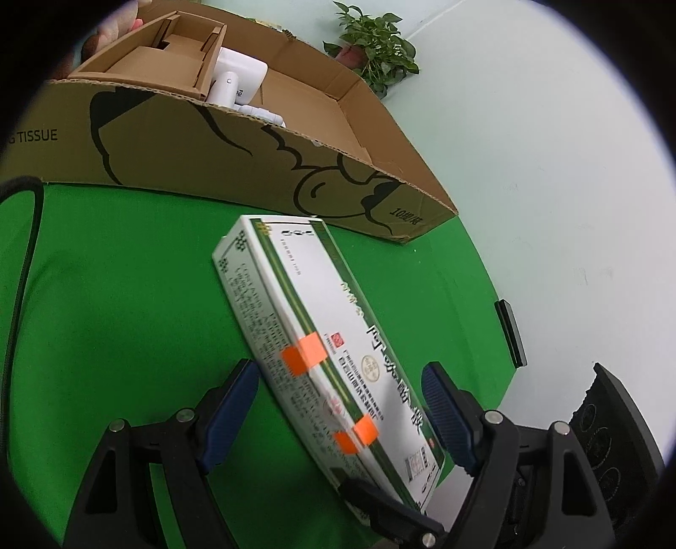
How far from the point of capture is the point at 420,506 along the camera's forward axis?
96 millimetres

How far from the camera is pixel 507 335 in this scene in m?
0.461

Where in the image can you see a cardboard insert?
(169, 63)

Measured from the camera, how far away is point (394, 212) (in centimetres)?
21.3

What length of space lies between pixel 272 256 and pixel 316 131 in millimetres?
257

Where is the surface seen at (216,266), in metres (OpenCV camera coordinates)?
(-0.065, -0.013, 0.125)

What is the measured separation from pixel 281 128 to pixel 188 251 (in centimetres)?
7.9

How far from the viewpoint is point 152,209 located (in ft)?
0.369

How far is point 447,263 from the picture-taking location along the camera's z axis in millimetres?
383

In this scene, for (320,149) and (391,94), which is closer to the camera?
(320,149)

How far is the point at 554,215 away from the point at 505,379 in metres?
0.398

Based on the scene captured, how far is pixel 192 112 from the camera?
0.077m

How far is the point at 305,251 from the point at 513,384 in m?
0.635

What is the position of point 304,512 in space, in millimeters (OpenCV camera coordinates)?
(-19, 117, 99)

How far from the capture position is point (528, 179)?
472 mm

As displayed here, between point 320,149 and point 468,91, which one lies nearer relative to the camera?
point 320,149

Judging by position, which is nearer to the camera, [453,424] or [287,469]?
[453,424]

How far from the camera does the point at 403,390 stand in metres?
0.131
